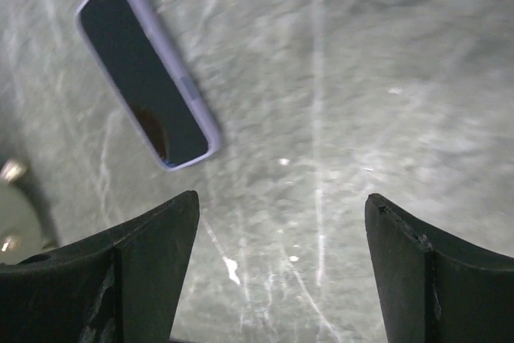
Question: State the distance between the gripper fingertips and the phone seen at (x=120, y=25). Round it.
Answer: ~21 cm

